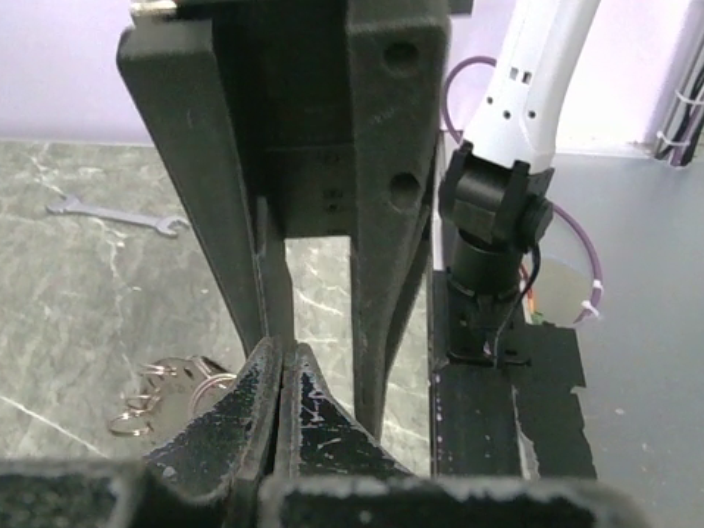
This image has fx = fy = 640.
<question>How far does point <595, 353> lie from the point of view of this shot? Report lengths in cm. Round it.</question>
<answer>56 cm.</answer>
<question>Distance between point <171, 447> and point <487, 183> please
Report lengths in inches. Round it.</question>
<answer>Looks like 18 in.</answer>
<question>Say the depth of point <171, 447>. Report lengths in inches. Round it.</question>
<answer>Roughly 3 in from the viewpoint.</answer>
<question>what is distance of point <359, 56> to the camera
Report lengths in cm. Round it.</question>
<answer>Around 13 cm.</answer>
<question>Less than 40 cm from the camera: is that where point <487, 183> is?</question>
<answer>Nope</answer>
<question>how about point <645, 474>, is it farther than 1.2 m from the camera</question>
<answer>Nope</answer>
